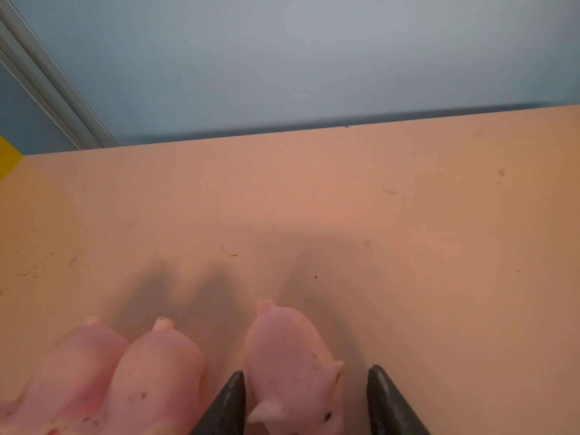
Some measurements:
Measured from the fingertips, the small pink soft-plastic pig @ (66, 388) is 8 centimetres away.
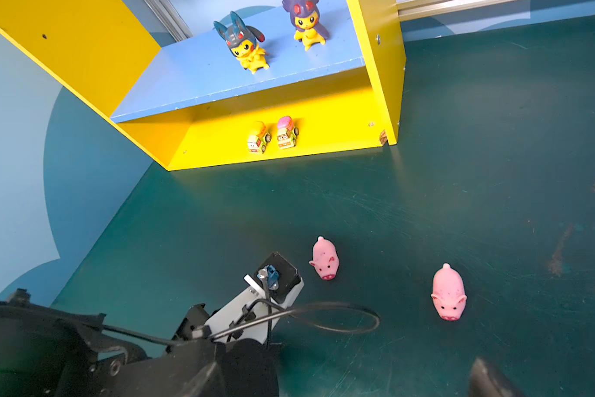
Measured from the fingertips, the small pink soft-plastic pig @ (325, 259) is 28 centimetres away.
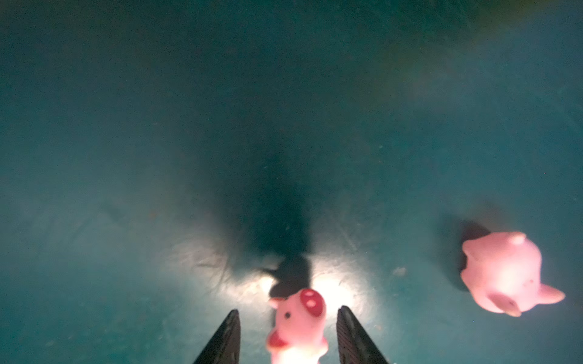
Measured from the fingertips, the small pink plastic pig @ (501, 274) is 11 centimetres away.
